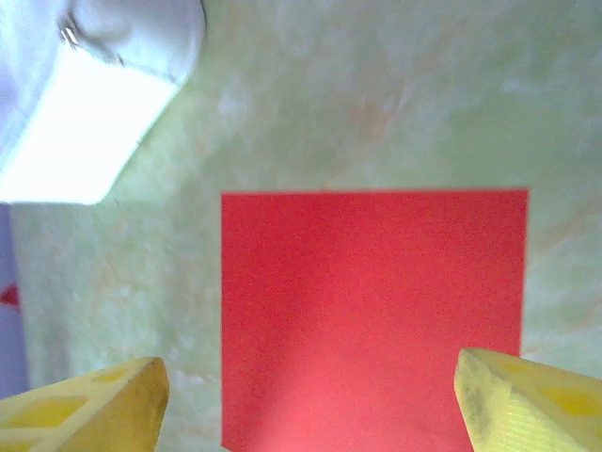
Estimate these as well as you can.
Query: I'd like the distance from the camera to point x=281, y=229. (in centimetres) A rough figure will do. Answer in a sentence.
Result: The camera is separated from point x=281, y=229 by 24 centimetres.
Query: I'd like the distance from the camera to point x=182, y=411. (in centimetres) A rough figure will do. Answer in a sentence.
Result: The camera is separated from point x=182, y=411 by 31 centimetres.
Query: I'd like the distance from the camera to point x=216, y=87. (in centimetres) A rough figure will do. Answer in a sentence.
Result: The camera is separated from point x=216, y=87 by 27 centimetres.
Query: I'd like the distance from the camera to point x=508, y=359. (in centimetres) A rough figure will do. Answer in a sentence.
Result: The camera is separated from point x=508, y=359 by 8 centimetres.
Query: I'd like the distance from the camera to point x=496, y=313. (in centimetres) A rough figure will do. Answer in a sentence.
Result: The camera is separated from point x=496, y=313 by 17 centimetres.
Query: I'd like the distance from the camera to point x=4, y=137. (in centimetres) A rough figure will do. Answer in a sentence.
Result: The camera is separated from point x=4, y=137 by 28 centimetres.
